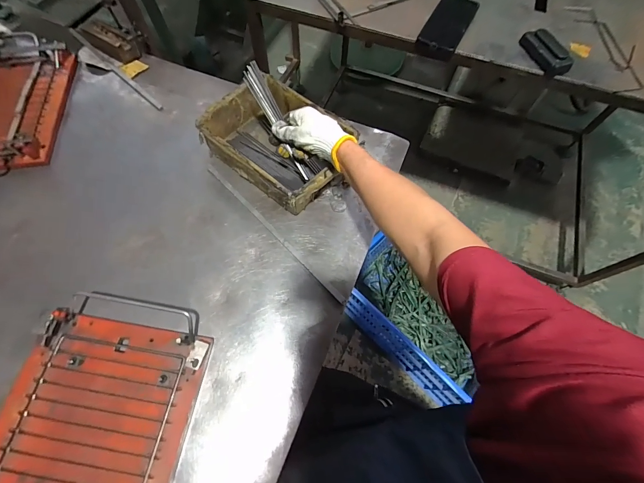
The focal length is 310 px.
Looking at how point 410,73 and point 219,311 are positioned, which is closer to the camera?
point 219,311

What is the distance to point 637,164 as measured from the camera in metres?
1.38

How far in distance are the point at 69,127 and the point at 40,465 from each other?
0.57m

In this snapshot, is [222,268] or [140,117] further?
[140,117]

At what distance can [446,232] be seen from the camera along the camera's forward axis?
322 mm

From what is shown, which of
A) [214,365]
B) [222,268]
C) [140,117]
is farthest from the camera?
[140,117]

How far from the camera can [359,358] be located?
110.9 centimetres

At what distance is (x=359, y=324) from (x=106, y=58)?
103.7cm

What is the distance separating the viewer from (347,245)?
1.747 feet

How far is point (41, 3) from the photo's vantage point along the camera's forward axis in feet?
5.76

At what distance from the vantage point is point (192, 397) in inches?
16.66

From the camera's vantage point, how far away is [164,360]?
17.21 inches

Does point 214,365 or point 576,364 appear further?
point 214,365

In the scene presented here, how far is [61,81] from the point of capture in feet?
2.12

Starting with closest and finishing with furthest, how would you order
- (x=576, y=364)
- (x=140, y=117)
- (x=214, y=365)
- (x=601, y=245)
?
(x=576, y=364) → (x=214, y=365) → (x=140, y=117) → (x=601, y=245)

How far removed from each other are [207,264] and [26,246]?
0.31 metres

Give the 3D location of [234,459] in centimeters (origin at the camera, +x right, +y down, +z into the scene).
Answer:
(-11.7, 29.1, 41.0)

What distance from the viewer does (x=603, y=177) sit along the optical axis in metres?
1.33

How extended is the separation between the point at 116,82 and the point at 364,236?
0.63 meters

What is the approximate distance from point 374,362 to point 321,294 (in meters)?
0.72

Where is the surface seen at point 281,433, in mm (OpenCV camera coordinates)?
(-56, 266, 425)

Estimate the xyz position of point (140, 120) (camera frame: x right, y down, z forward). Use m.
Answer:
(-0.368, -0.246, 0.625)

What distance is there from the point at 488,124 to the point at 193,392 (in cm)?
158.3
